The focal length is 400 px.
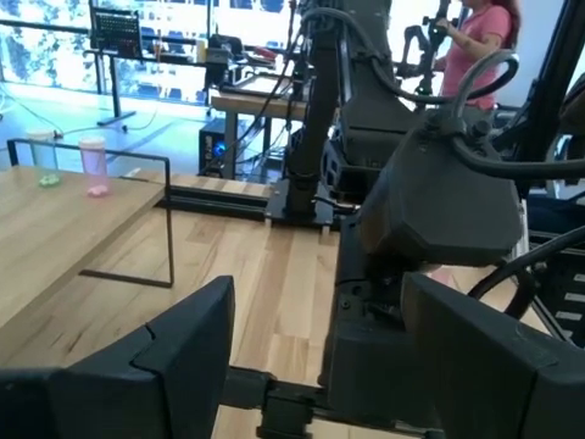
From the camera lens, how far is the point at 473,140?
7.54 inches

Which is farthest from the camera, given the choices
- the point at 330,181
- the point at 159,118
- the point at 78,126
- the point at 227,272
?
the point at 159,118

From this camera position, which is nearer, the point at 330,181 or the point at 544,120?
the point at 330,181

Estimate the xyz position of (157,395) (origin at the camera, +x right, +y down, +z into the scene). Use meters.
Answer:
(-0.020, 0.026, 0.057)

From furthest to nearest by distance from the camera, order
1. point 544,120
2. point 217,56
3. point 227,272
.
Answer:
point 217,56 > point 544,120 > point 227,272

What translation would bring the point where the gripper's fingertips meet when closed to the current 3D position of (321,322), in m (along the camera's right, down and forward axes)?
(0.029, 0.112, 0.396)

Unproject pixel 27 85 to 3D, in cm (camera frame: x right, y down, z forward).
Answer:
(-273.2, -137.5, 396.5)

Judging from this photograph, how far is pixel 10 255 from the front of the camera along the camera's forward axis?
0.31 metres

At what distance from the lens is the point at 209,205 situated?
75.6 cm

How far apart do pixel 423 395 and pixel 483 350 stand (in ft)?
0.36

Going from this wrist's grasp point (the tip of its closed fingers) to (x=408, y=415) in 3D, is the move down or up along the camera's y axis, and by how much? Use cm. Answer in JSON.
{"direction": "down", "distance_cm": 6.4}

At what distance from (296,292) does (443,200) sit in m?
0.40

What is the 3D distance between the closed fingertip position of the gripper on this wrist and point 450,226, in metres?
0.09

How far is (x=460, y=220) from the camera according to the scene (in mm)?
174

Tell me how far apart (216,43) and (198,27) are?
13.09 inches

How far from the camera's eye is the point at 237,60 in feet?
11.14

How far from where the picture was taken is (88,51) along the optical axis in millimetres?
3729

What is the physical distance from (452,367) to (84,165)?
44.2cm

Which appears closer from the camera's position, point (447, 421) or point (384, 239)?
point (447, 421)

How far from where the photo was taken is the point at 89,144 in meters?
0.41

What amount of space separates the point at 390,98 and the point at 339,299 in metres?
0.17

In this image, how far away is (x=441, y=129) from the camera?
188mm

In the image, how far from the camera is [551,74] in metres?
0.62

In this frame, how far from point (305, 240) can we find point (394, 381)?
0.53 metres

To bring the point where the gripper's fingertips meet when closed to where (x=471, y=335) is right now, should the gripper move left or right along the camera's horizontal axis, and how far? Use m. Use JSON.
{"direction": "right", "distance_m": 0.026}

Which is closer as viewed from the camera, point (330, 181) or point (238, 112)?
point (330, 181)

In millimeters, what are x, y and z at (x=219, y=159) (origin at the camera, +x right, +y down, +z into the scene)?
(-515, -426, 2785)
